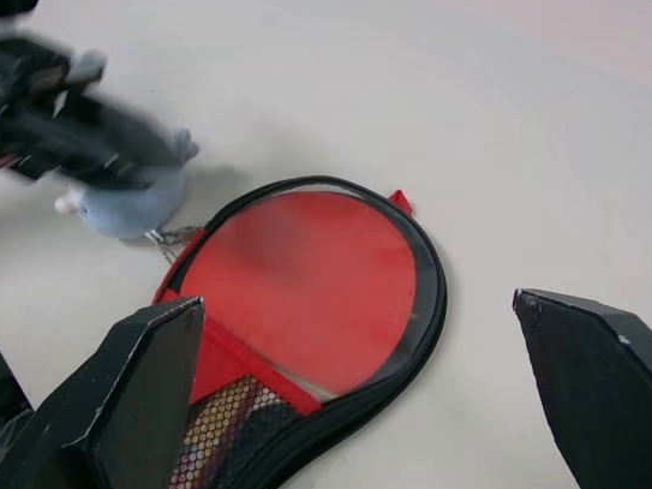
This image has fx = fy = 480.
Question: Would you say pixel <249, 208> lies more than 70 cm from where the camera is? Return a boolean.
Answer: False

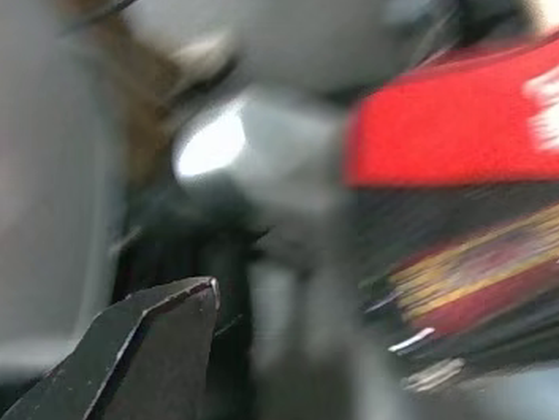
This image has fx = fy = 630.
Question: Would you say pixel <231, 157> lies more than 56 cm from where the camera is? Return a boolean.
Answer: False

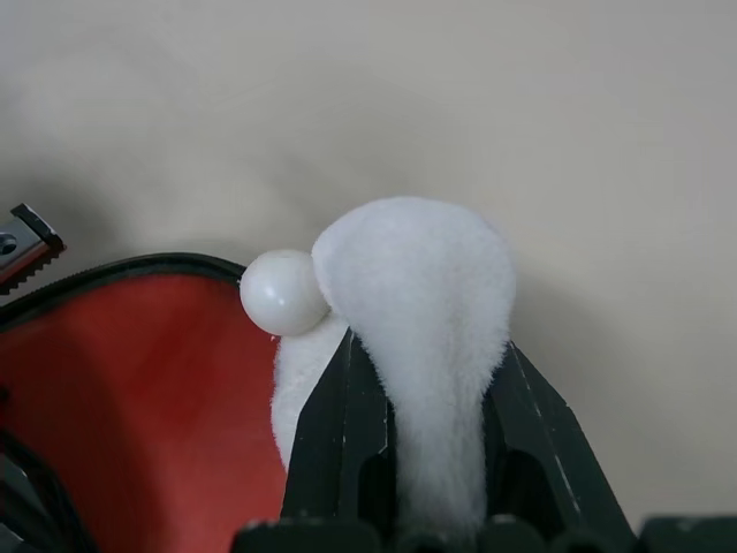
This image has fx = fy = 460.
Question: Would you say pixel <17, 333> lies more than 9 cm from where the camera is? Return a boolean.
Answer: True

